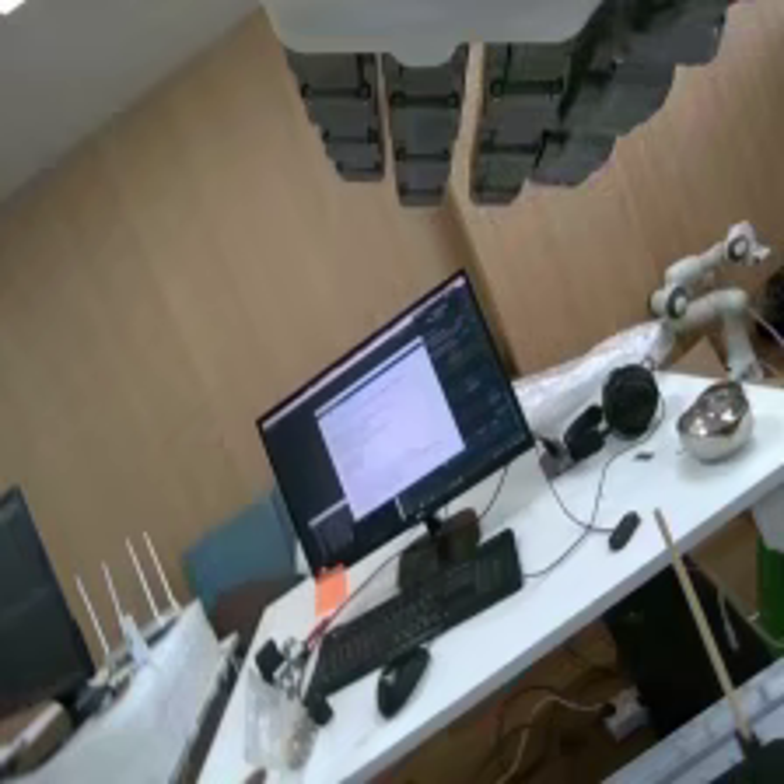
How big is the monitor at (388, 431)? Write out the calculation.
Physical size ≈ 53.6 cm
Opposite edges: (287, 502), (498, 357)
Size in the image = √((498 − 287)² + (502 − 357)²) = 256 px
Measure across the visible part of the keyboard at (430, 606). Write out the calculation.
Physical size ≈ 44.0 cm
Opposite edges: (312, 675), (515, 558)
Size in the image = √((515 − 312)² + (675 − 558)²) = 234 px
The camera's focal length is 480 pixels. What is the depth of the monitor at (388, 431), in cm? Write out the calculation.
Distance from the camera = focal length × physical size ÷ size in the image = 480 × 53.6 ÷ 256 = 100.5 cm
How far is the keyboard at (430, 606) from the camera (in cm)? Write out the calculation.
Distance from the camera = focal length × physical size ÷ size in the image = 480 × 44.0 ÷ 234 = 90.3 cm
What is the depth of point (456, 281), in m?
1.05
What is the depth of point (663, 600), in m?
1.00
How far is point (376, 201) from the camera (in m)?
2.71
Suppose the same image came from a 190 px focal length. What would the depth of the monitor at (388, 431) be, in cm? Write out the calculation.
Distance from the camera = focal length × physical size ÷ size in the image = 190 × 53.6 ÷ 256 = 39.8 cm
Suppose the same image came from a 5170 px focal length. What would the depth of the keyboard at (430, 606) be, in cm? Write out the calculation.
Distance from the camera = focal length × physical size ÷ size in the image = 5170 × 44.0 ÷ 234 = 972.1 cm
